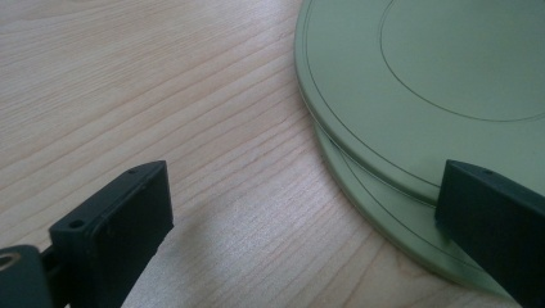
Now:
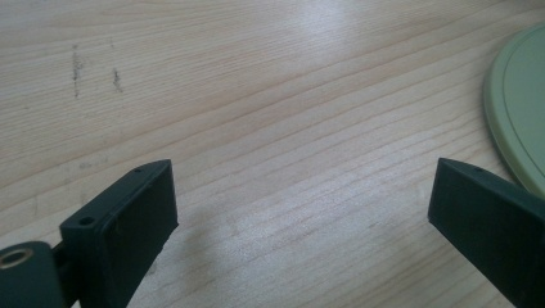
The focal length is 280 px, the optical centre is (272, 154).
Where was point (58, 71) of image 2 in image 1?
out of view
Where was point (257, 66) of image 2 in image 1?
[82, 98]
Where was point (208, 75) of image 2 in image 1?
[25, 118]
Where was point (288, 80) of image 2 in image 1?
[114, 109]
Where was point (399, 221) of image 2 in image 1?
[218, 247]
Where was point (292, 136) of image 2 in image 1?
[112, 172]
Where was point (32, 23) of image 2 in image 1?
out of view
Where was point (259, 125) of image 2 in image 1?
[76, 166]
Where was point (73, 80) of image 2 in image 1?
out of view
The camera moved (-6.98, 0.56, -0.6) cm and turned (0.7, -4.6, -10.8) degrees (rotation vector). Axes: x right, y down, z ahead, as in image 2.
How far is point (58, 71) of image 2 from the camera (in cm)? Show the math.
In image 1: out of view, so can't triangulate
Depth by eye ≈ 15.3 cm
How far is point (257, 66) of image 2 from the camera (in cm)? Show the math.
In image 1: (82, 98)
Lens distortion: small
With the camera's turn undone = (82, 98) rotated by (-0.7, 4.6, 10.8) degrees = (126, 73)
Disparity in x = 126 - 257 = -131 px
Pixels from centre = 126 - 272 = -146 px
Depth = (focal length · move right - pixels from centre · move ahead) / disparity = (280 · (-6.98) - (-146) · (-0.6)) / (-131) = (-1954.4 - 87.6) / (-131) = -2042 / (-131) = 15.6 cm
